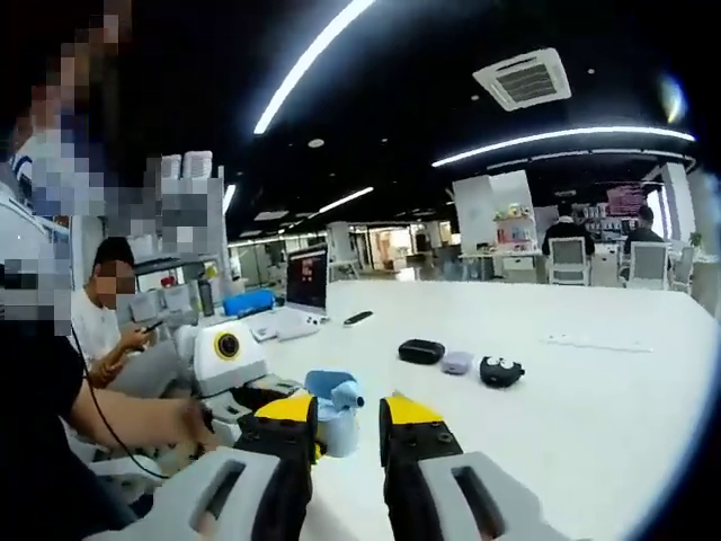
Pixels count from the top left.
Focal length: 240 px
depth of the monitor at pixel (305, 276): 2.9 feet.
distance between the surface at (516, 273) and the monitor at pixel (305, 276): 8.2 feet.
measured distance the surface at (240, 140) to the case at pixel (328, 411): 10.9 feet.
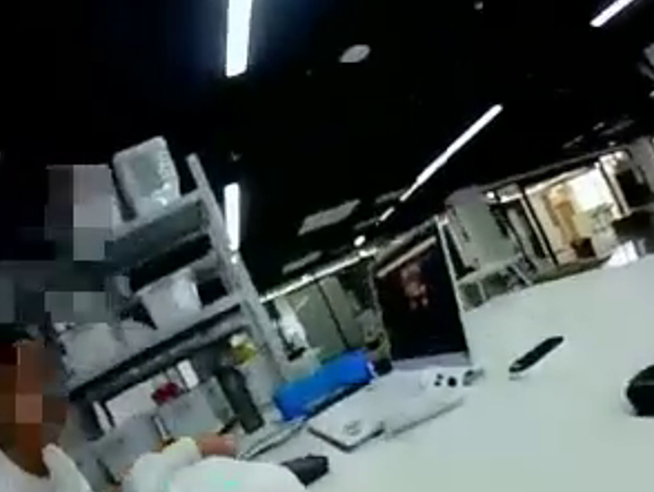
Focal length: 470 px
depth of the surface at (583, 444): 1.0 feet.
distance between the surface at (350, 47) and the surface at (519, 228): 11.3 feet.
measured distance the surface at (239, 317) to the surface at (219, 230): 1.8 feet.
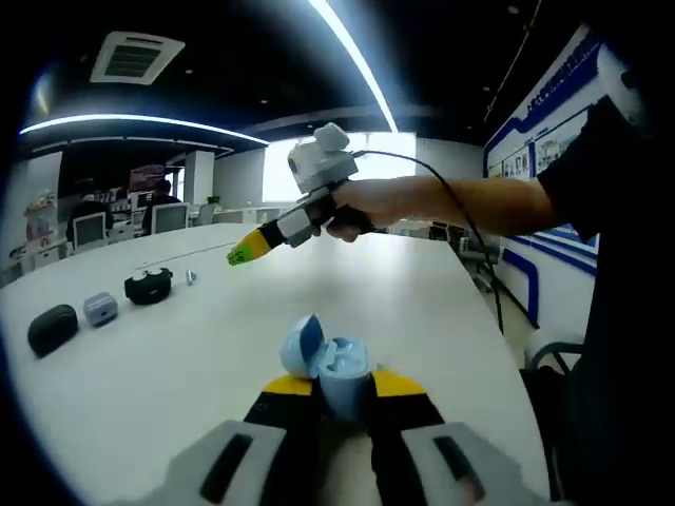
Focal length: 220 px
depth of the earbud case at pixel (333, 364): 0.3 feet.
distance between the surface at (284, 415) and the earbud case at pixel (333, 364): 0.1 feet.
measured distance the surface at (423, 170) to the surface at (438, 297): 15.5 feet.
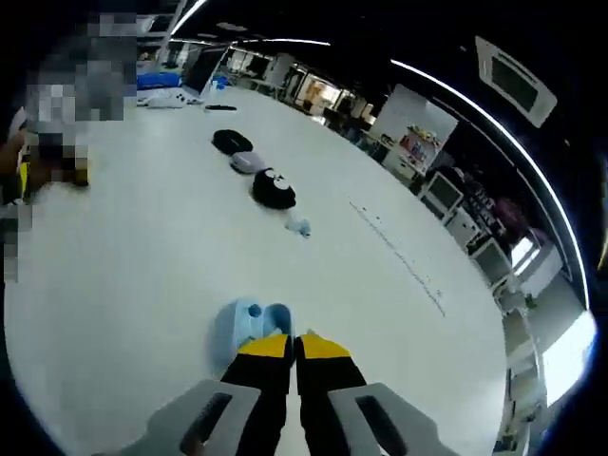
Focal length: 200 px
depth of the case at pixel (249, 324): 0.4 feet.
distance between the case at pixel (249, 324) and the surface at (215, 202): 0.5 feet.
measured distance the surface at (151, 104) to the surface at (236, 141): 1.3 feet.
